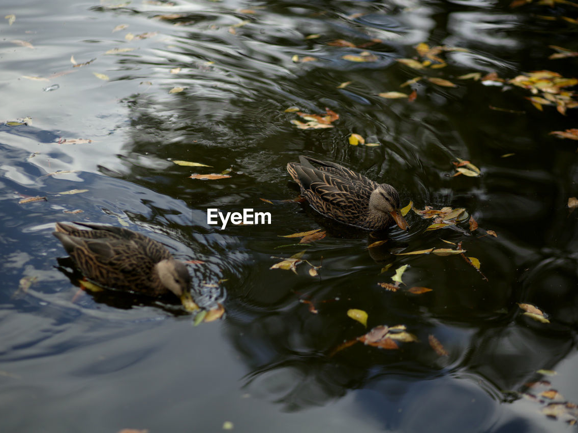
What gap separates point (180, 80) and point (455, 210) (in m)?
4.82

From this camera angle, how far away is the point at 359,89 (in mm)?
8351

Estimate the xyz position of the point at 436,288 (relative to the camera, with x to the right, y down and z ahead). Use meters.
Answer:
(1.44, 0.70, 4.91)

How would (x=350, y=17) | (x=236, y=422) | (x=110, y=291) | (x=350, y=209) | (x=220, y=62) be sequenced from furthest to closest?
(x=350, y=17) → (x=220, y=62) → (x=350, y=209) → (x=110, y=291) → (x=236, y=422)

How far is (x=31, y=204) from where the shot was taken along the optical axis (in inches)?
216

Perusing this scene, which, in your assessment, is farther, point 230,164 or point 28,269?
point 230,164

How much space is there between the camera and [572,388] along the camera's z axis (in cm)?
404

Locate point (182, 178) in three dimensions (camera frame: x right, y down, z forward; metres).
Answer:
(-1.31, -0.46, 6.19)

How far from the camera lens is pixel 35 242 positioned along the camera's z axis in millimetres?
5013

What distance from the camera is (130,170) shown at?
6.21 meters

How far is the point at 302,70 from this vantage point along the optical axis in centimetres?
868

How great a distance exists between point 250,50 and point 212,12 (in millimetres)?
2002

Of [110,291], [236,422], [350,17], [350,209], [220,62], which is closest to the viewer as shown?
[236,422]

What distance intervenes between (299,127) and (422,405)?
4499mm

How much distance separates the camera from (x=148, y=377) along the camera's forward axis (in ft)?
12.8

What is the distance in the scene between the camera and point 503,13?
35.9 ft

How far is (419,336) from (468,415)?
0.76 meters

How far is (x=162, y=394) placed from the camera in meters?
3.82

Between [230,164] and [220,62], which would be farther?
[220,62]

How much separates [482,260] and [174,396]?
131 inches

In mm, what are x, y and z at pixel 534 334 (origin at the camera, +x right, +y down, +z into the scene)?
(2180, 1047, 4491)

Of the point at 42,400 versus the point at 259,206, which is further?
the point at 259,206

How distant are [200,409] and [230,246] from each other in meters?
1.85
